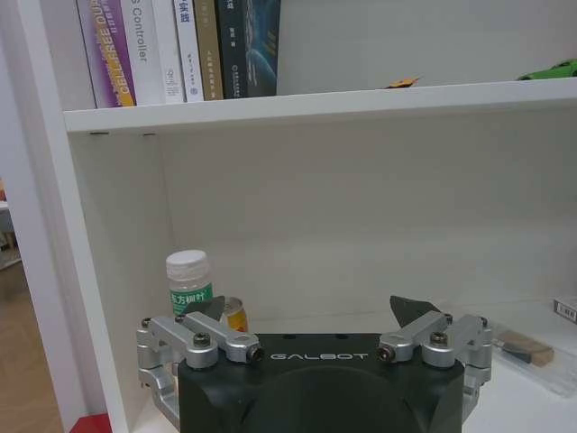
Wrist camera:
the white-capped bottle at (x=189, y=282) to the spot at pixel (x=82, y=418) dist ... 53.0 centimetres
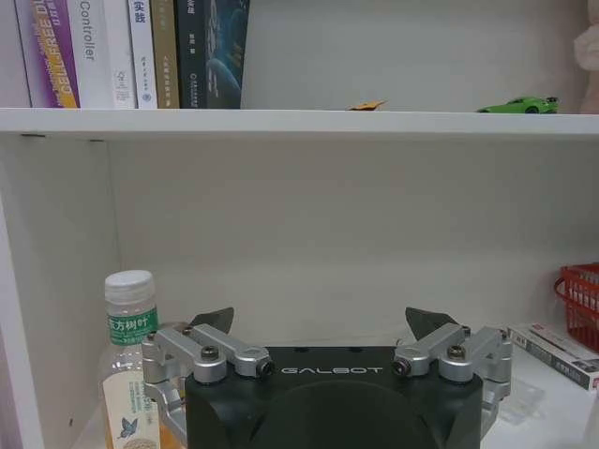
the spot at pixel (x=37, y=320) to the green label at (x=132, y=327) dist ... 10.0 centimetres
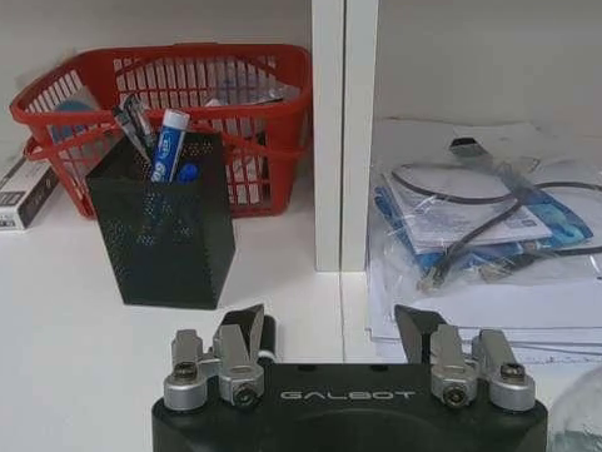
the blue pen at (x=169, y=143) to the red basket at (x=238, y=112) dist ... 6.4 centimetres
